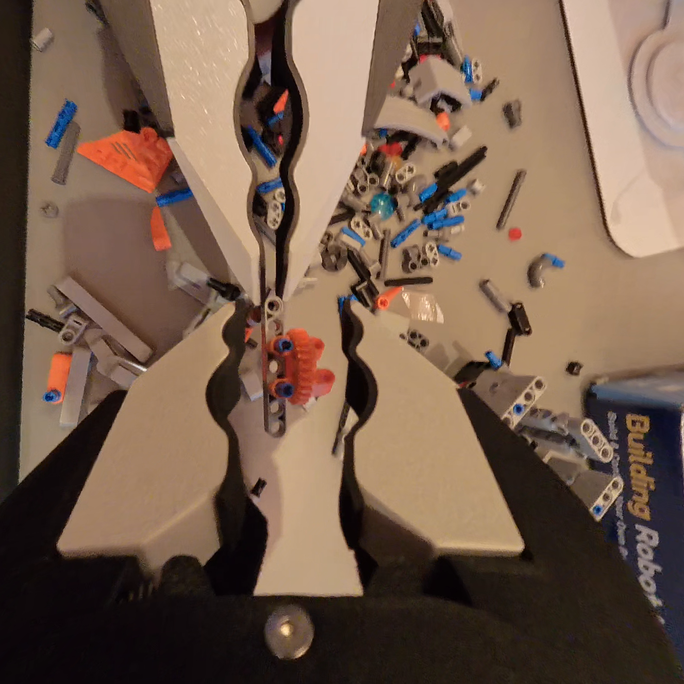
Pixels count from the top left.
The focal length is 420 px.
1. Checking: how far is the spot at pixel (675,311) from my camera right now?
The depth is 13.6 inches.
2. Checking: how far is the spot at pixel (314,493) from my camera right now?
The depth is 9.2 inches.
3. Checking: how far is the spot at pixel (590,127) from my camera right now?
The depth is 12.4 inches.
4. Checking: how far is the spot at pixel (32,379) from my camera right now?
The depth is 7.2 inches.
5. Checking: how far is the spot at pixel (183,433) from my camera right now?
The depth is 3.1 inches.
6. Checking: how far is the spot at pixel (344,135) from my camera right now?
The depth is 5.3 inches.
